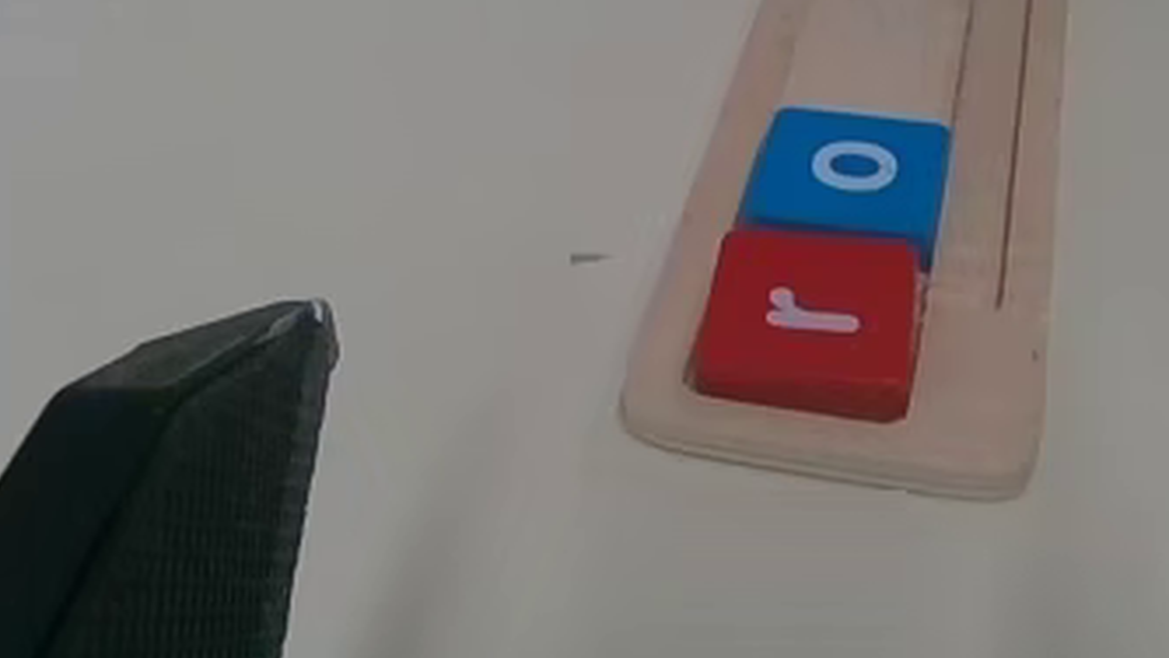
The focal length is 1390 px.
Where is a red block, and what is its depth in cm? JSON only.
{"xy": [810, 313], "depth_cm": 19.4}
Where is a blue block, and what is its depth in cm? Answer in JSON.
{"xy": [841, 173], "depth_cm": 21.8}
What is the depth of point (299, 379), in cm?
9.9
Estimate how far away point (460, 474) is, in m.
0.188
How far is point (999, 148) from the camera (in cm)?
23.3
